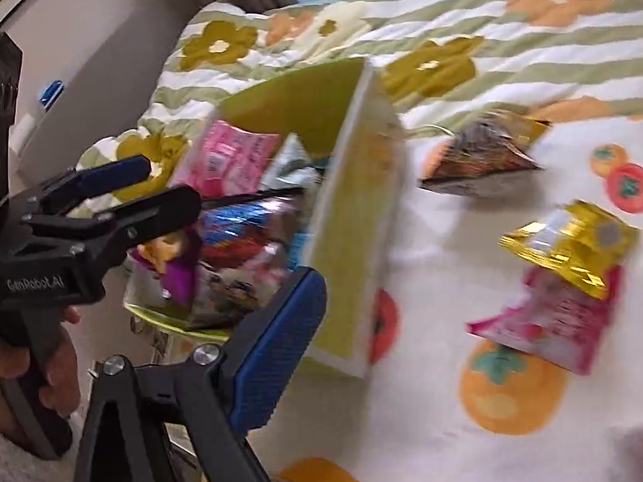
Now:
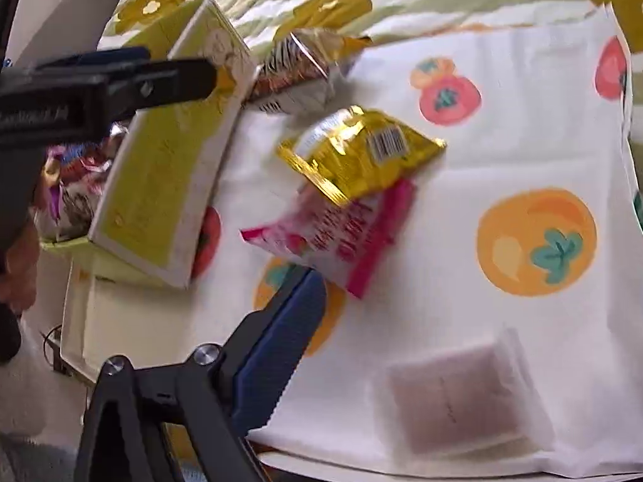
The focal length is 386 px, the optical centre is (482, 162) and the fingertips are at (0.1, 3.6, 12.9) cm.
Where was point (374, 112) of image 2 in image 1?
[590, 206]
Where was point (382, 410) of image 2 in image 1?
[618, 467]
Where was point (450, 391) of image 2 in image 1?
out of view
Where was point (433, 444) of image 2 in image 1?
out of view
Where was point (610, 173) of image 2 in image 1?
out of view
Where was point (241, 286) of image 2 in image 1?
[441, 373]
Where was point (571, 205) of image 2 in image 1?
out of view
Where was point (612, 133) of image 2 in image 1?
out of view
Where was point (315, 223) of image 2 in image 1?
[549, 312]
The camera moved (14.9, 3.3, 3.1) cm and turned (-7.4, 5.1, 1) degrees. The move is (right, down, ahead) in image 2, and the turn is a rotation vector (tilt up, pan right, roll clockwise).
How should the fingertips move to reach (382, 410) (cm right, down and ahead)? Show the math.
Same point in image 1: (618, 467)
Lens distortion: too large to triangulate
Estimated depth: about 21.4 cm
Right of the camera: about -6.7 cm
Down from the camera: about 16.6 cm
From the fingertips = (right, down, depth) - fingertips = (-6.7, 16.6, 21.4) - (0.1, 3.6, 12.9) = (-6.8, 13.0, 8.5) cm
If I closed now, would that point be between the fingertips? no
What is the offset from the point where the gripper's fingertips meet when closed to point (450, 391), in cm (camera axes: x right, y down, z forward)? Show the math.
Same point in image 1: out of view, so can't triangulate
Estimated depth: about 19.2 cm
Right of the camera: about -1.8 cm
Down from the camera: about 13.0 cm
From the fingertips = (right, down, depth) - fingertips = (-1.8, 13.0, 19.2) - (0.1, 3.6, 12.9) = (-1.9, 9.4, 6.3) cm
If I closed now, would that point be between the fingertips? no
